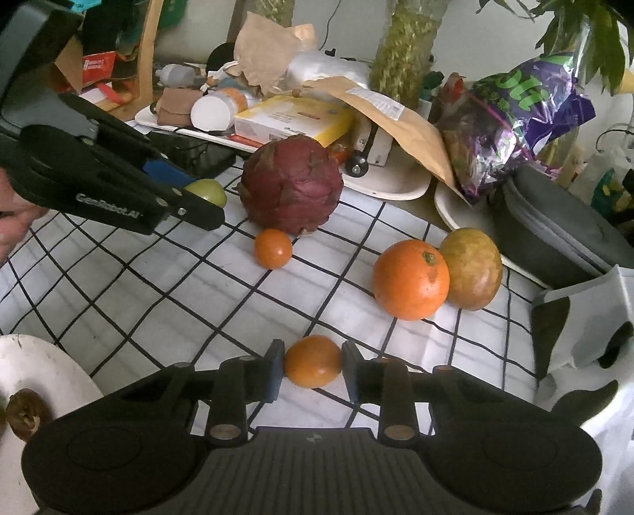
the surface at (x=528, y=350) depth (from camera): 187 millimeters
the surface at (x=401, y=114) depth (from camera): 269 millimeters
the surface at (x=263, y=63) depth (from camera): 306 millimeters
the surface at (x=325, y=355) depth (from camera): 146 millimeters
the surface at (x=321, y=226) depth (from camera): 244 millimeters
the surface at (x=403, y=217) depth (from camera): 264 millimeters
